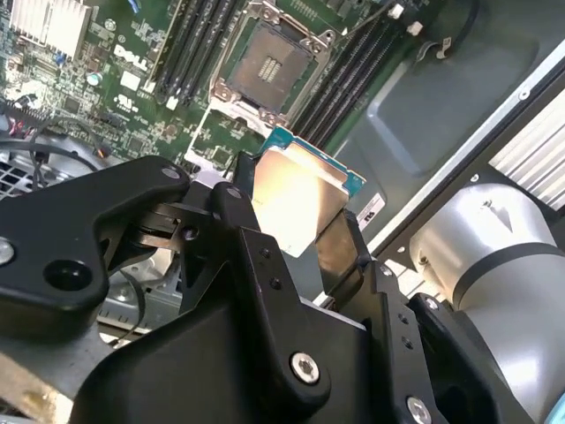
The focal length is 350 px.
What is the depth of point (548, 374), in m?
0.265
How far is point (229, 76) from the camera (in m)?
0.292
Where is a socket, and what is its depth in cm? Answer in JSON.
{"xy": [265, 64], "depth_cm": 28.8}
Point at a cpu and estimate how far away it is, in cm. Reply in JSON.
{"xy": [297, 199], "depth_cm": 15.0}
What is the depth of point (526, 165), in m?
0.386
